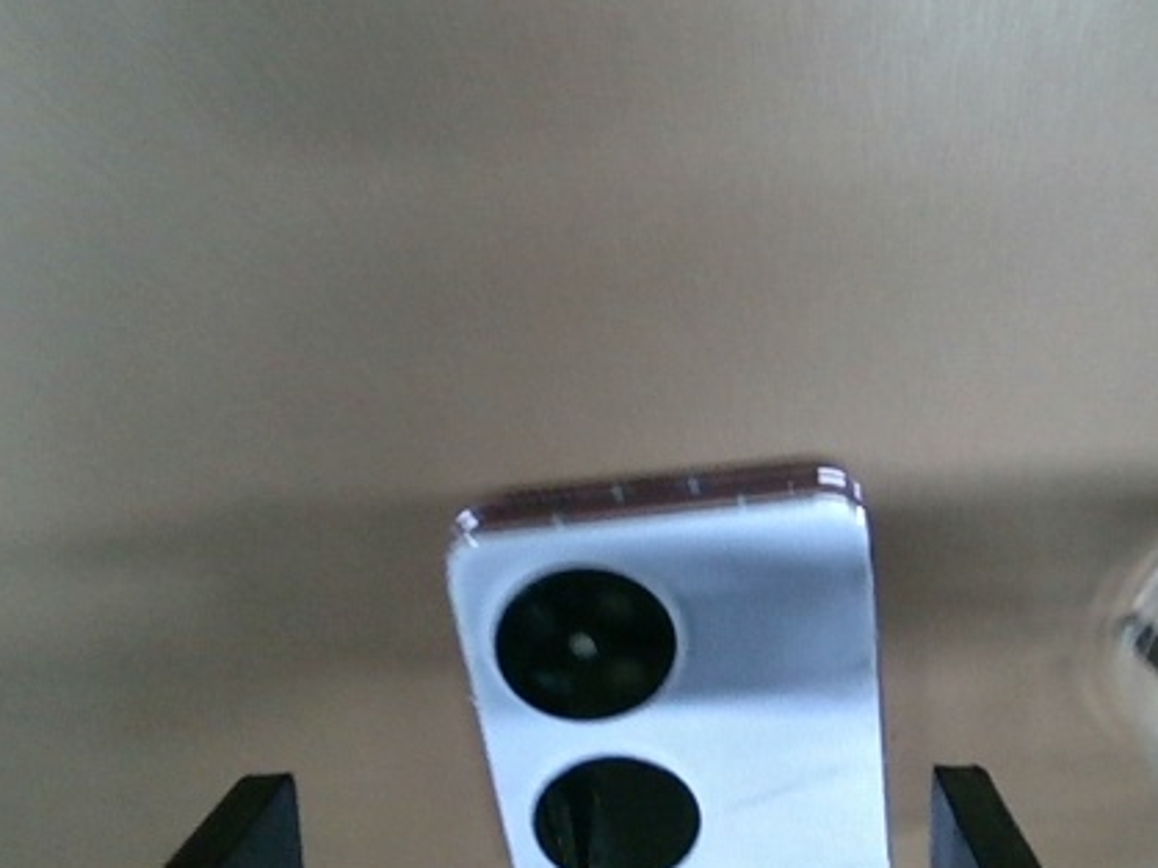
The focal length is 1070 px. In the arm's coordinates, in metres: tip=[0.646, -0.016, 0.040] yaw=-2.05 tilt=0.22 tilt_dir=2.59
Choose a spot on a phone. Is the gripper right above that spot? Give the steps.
Phone: at (664, 628)
Spot straight below the gripper: (627, 675)
Gap right in the image ≈ 0.007 m
Gap up in the image ≈ 0.010 m
Image right, in the arm's axes = (cos(yaw), sin(yaw)) = (cos(-2.05), sin(-2.05)) = (-0.461, -0.887)
Image up, in the arm's axes = (-sin(yaw), cos(yaw)) = (0.887, -0.461)
Move = gap right × image right + gap up × image up = 0.007 × (-0.461, -0.887) + 0.010 × (0.887, -0.461) = (0.006, -0.011) m
Target = tip + move = (0.646, -0.016) + (0.006, -0.011) = (0.652, -0.027) m
Distance to move = √(0.006² + (-0.011)²) = 0.013 m
Lined up (within 0.02 m)? 0.013 < 0.02, so yes
